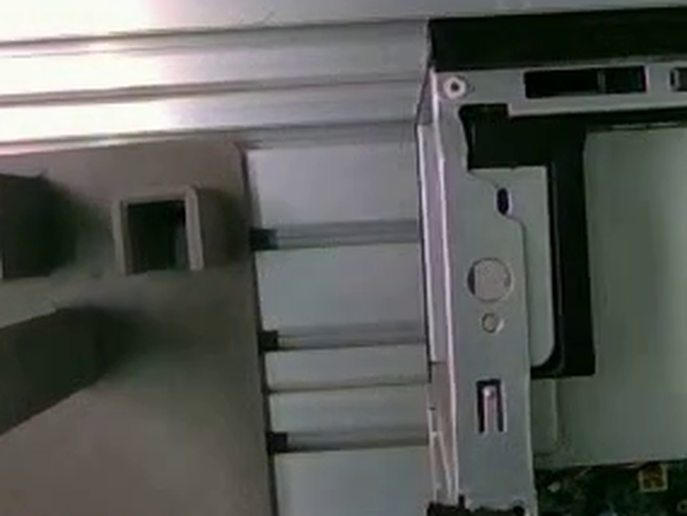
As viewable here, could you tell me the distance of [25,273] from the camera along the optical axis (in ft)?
1.17

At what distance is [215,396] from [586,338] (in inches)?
8.03

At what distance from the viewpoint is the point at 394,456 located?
37.9cm

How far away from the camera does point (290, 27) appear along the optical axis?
373mm

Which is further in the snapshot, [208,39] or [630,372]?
[208,39]

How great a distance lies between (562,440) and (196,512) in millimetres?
202

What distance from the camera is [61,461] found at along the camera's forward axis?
0.38 m

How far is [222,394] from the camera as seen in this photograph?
378 millimetres

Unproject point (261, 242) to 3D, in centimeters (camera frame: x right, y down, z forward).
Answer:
(-3.1, -0.7, 37.9)

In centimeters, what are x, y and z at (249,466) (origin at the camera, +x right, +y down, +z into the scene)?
(-3.5, 7.9, 37.9)

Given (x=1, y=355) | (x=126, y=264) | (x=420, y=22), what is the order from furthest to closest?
(x=420, y=22)
(x=126, y=264)
(x=1, y=355)

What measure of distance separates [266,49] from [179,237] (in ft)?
0.27

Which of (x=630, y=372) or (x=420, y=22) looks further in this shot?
(x=420, y=22)

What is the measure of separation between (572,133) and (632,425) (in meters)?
0.07

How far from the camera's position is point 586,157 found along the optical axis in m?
0.21

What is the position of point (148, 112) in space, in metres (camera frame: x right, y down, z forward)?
(-0.076, -0.058, 0.378)

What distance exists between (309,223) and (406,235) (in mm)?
38

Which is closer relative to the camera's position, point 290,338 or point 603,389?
point 603,389

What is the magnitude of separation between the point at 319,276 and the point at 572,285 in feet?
0.60

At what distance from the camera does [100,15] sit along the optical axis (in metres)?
0.38

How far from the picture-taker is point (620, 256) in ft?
0.70

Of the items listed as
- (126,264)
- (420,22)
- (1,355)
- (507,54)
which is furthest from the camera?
(420,22)

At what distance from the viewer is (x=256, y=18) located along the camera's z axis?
1.226 ft
